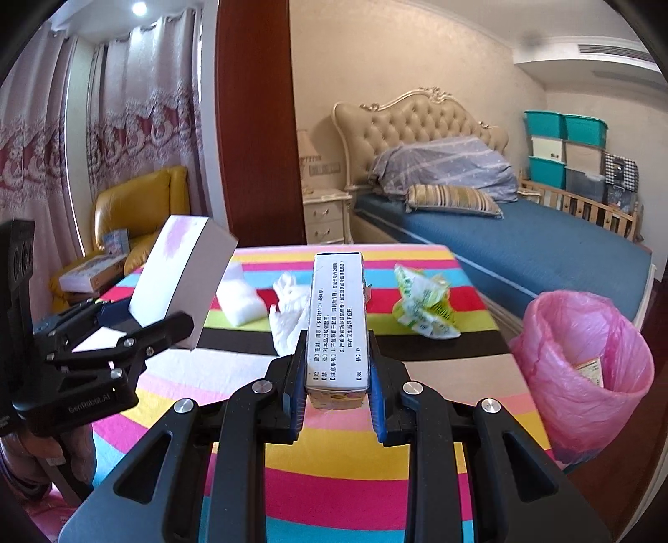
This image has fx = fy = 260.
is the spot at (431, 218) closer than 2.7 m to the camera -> Yep.
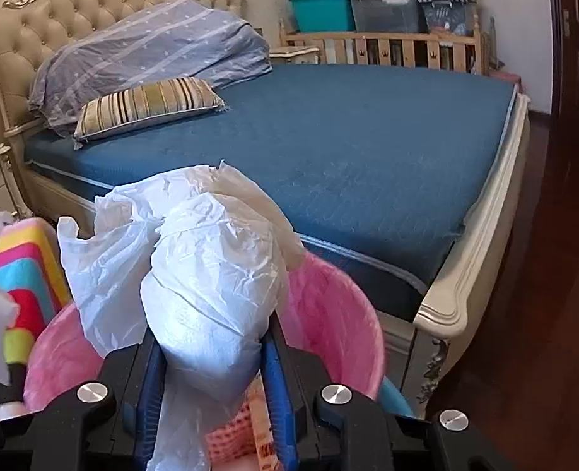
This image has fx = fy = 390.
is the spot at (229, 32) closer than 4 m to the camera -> Yep.
